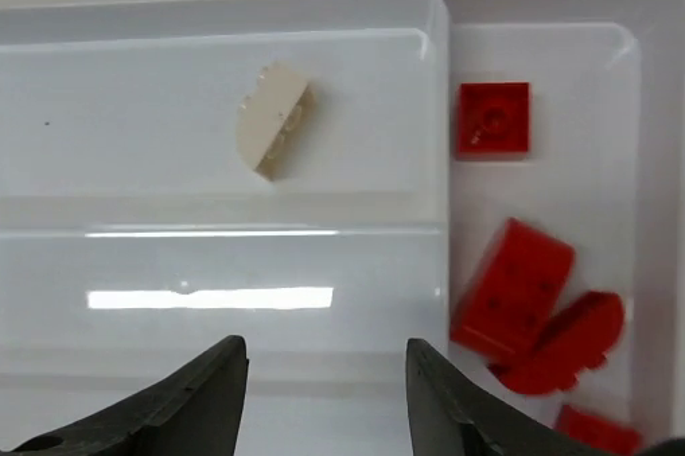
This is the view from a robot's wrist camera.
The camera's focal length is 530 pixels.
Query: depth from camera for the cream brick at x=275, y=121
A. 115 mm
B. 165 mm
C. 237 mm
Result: C.
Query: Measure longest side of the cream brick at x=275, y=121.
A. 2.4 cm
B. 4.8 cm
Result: B.
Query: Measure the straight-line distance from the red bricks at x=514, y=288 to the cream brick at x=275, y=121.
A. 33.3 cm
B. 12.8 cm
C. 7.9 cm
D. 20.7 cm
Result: B.
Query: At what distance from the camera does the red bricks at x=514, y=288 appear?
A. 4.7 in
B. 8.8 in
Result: B.
